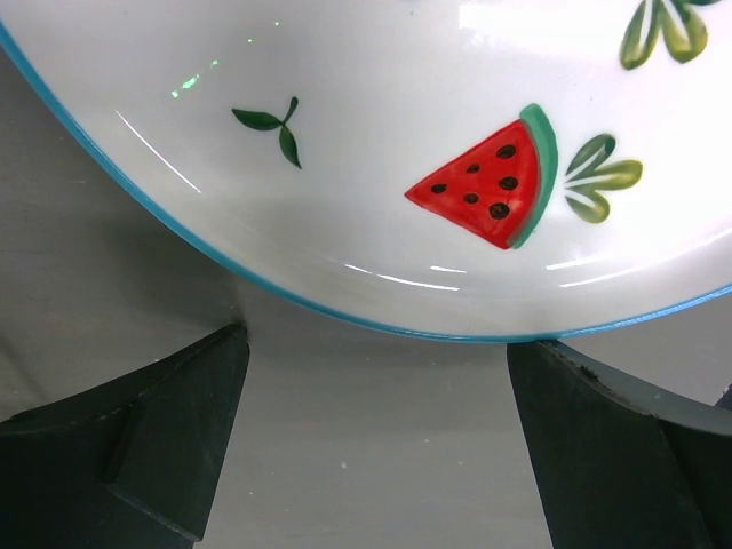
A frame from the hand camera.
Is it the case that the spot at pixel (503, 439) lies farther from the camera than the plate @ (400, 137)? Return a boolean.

True

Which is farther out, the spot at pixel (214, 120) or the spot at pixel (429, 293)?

spot at pixel (429, 293)

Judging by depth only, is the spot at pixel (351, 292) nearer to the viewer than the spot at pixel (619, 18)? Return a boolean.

False

